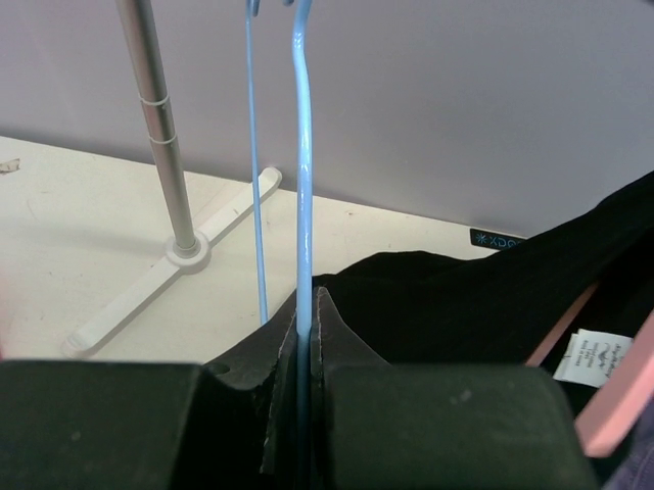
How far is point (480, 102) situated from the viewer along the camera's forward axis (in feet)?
1.590

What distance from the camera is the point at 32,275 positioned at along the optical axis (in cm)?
51.4

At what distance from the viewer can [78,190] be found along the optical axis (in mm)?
579

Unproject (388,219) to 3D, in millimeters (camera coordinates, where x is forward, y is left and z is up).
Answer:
(662, -101, 51)

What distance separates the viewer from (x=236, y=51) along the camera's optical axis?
45.7 cm

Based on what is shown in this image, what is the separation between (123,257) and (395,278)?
1.220ft

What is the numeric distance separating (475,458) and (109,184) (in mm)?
667

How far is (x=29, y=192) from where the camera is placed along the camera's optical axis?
0.564 m

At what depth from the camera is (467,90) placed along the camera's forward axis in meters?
0.472

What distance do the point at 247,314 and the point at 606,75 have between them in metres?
0.513

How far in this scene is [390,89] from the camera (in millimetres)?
482

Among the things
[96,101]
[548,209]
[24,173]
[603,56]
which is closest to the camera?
[603,56]

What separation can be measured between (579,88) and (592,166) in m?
0.149

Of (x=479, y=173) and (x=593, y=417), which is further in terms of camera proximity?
(x=479, y=173)

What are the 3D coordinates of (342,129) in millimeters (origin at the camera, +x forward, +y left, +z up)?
(543, -21, 166)

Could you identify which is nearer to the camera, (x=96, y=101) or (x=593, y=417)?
(x=593, y=417)

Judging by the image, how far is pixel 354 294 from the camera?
0.510 meters

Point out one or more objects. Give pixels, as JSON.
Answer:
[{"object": "hanger", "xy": [302, 204]}]
